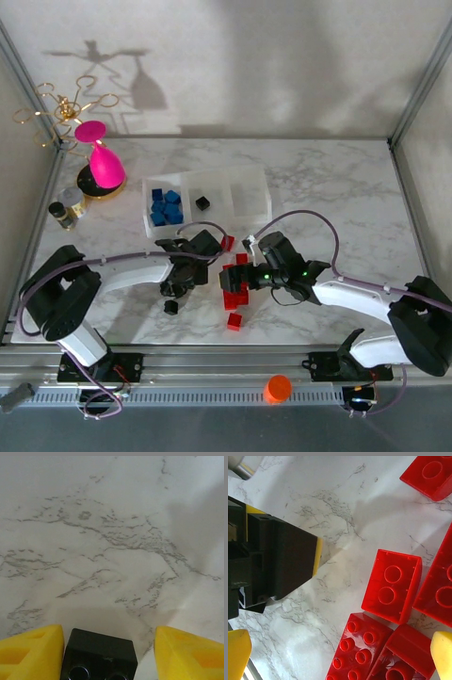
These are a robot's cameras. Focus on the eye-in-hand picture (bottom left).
Depth of the black two-stud brick seen at column 97, row 665 from the viewer (m)? Roughly is fine. Just the number.
Answer:
0.08
